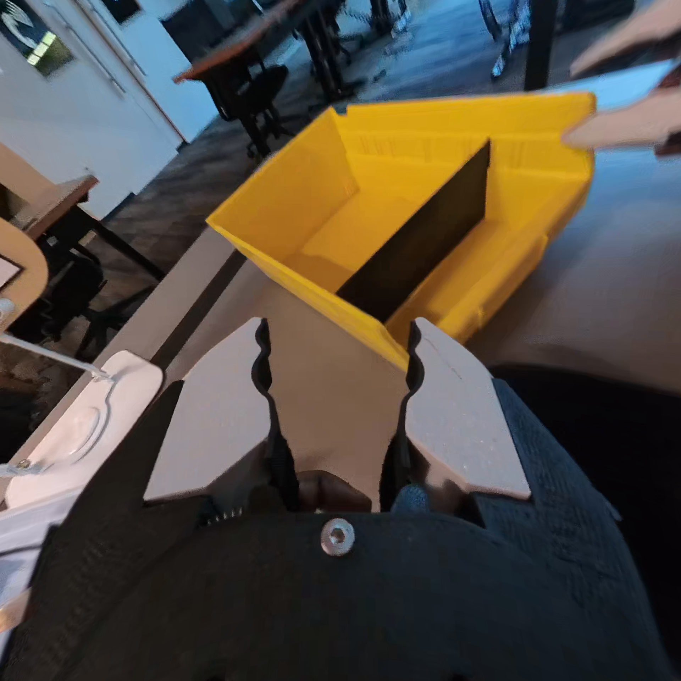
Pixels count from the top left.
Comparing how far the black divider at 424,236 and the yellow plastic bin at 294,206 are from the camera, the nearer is the black divider.
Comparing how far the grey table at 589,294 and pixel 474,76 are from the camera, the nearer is the grey table at 589,294.
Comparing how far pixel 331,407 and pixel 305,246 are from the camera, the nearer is pixel 331,407.
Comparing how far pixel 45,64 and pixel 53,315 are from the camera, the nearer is pixel 53,315.
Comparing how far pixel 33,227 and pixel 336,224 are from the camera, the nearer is pixel 336,224.
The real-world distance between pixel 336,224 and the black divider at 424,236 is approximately 0.181 m.
